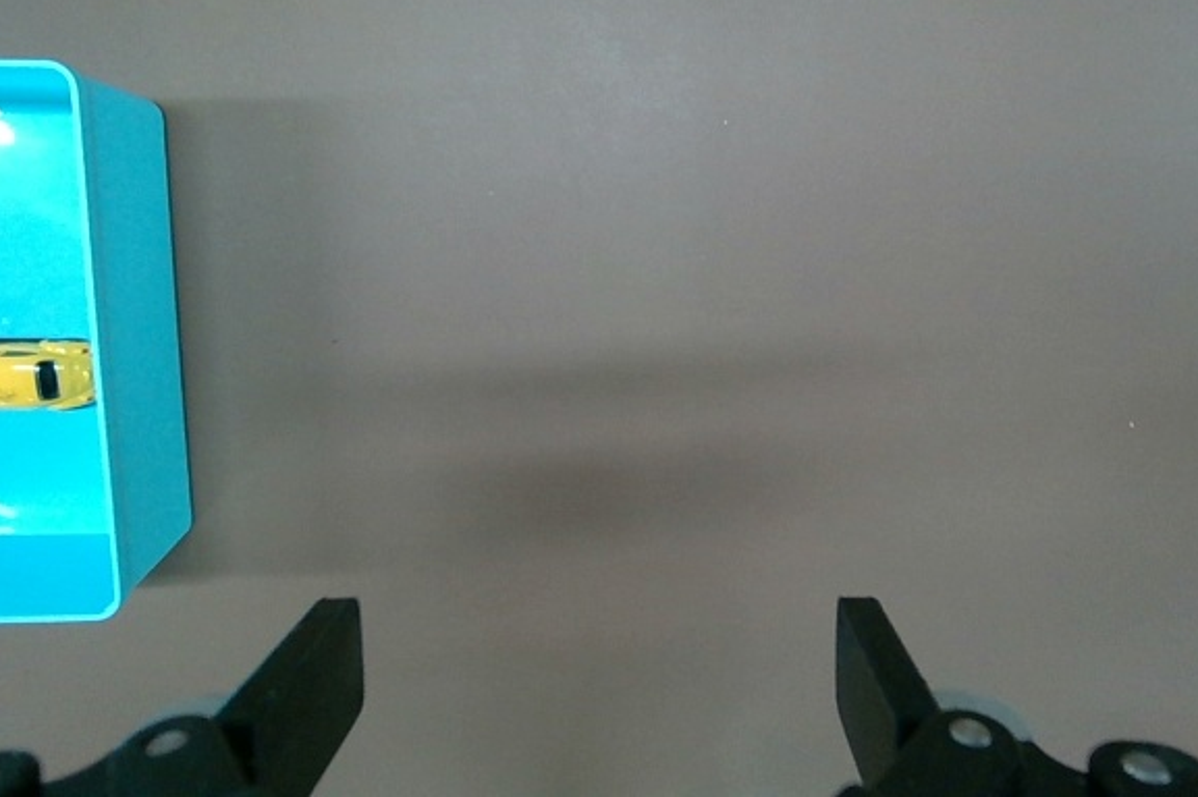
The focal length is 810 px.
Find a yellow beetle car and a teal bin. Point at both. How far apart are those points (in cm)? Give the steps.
Yellow beetle car: pixel (25, 372), depth ≈ 50.4 cm
Teal bin: pixel (61, 200), depth ≈ 53.1 cm
Gap across the image ≈ 11.3 cm
Depth gap = 53.1 − 50.4 = 2.7 cm
Distance = √(gap across the image² + depth gap²) = √(11.3² + 2.7²) = 11.6 cm
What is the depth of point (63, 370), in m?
0.516
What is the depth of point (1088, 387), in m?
0.590
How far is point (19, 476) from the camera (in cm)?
55.8
